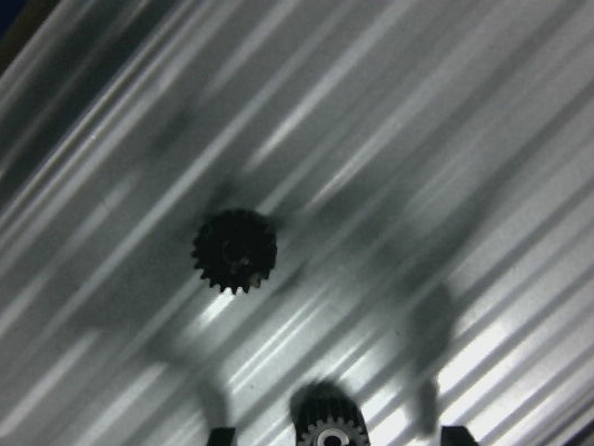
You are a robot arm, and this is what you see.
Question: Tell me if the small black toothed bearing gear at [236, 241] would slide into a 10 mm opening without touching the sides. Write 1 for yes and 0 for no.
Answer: 0

